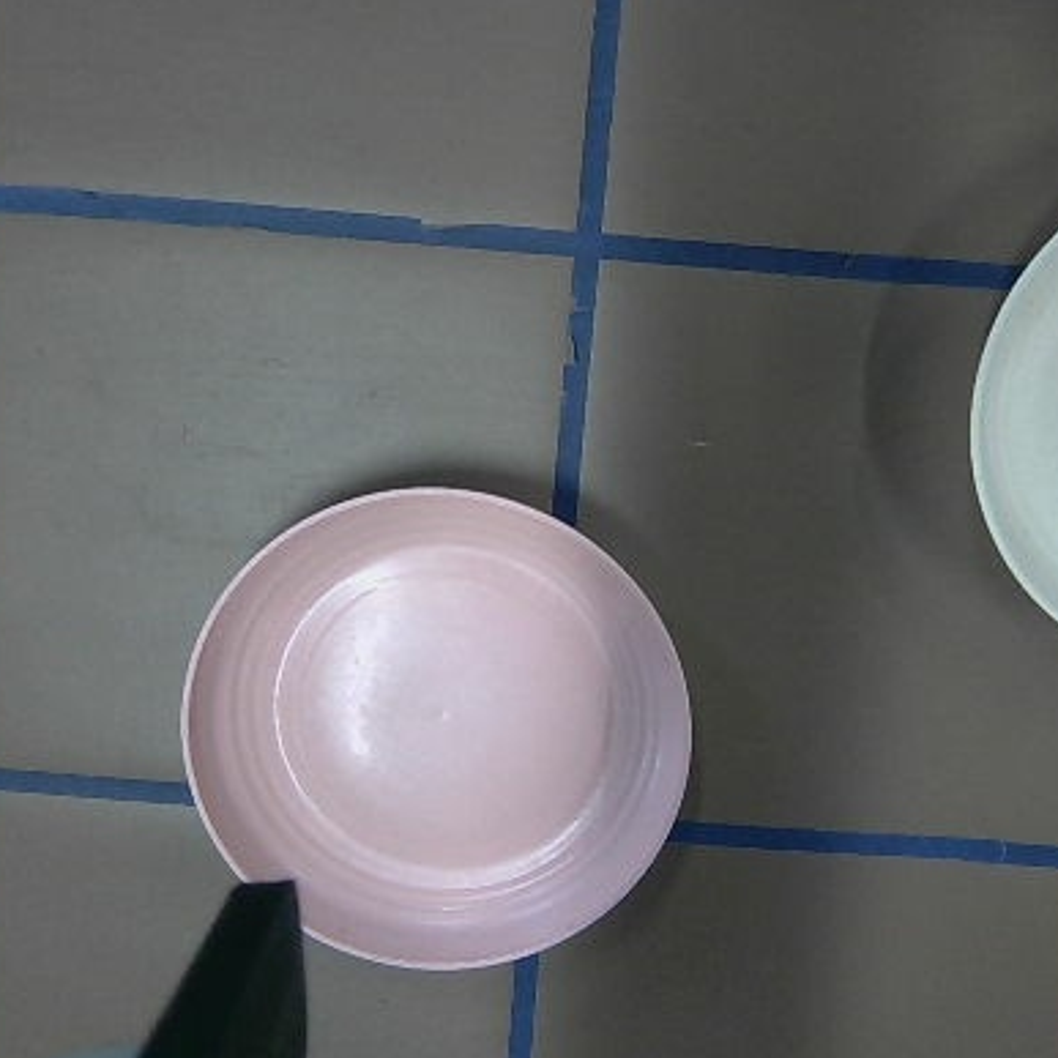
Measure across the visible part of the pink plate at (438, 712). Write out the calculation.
Actual span ≈ 20.0 cm
Opposite edges: (245, 571), (632, 883)
Span in pixels = √((632 − 245)² + (883 − 571)²) = 497 px
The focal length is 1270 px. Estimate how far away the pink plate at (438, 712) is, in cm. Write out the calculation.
Distance from the camera = focal length × actual span / span in pixels = 1270 × 20.0 / 497 = 51.1 cm
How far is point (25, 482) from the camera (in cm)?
50.5
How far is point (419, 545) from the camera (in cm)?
50.8
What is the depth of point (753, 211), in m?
0.487
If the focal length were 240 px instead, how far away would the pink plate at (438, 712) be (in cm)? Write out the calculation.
Distance from the camera = focal length × actual span / span in pixels = 240 × 20.0 / 497 = 9.7 cm
